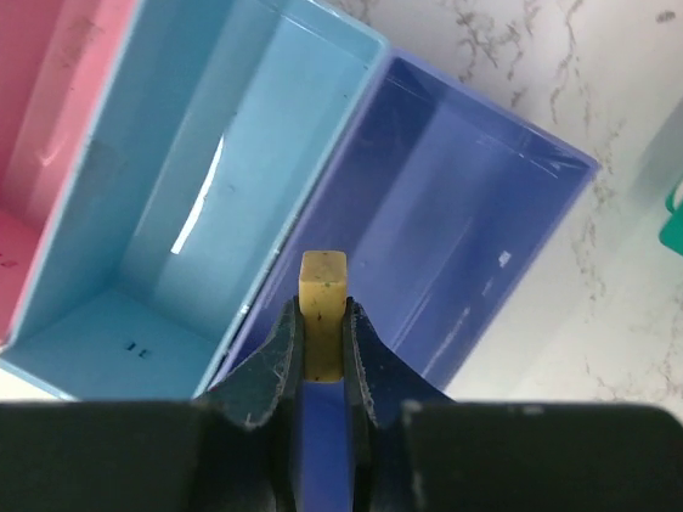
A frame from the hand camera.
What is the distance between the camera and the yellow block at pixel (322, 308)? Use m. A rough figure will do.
0.13 metres
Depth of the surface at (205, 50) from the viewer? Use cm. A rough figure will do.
20 centimetres
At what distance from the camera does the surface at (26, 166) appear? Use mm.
231 millimetres
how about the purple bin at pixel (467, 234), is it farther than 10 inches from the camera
No
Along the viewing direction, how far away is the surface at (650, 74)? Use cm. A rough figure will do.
20 centimetres
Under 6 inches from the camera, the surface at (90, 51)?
No
